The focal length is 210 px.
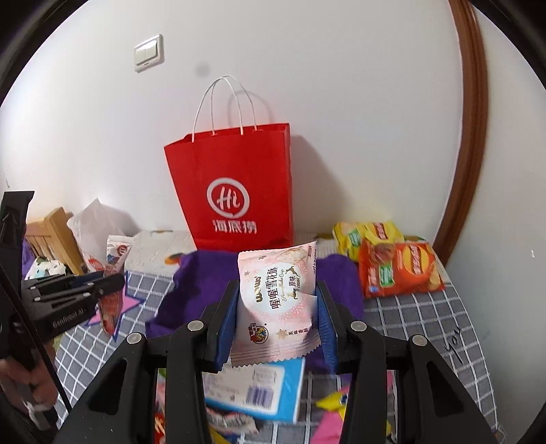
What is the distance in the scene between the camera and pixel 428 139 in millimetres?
379

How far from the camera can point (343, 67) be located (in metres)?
0.32

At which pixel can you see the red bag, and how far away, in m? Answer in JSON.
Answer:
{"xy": [235, 191], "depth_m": 0.372}

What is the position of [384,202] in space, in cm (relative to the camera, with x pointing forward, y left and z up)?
(49.1, -27.9, 7.8)

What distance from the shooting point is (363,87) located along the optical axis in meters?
0.34

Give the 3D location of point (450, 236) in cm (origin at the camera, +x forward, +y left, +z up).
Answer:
(47.4, -52.6, -1.2)

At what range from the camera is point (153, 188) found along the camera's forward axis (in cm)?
51.8

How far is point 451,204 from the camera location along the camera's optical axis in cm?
44.4

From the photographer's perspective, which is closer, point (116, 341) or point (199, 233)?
point (116, 341)

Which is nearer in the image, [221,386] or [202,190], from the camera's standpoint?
[221,386]

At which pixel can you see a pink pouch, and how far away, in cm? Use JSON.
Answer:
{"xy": [276, 290], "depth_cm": 10.3}

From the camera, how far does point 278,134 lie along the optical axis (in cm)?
30.7

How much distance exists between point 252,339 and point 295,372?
0.17 m

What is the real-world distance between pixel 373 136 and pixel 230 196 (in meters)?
0.34

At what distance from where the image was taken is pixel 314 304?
10.4 cm

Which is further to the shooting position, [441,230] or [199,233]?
[441,230]

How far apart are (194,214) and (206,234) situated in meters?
0.06

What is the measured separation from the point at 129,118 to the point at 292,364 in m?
0.65

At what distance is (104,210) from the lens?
1.628ft
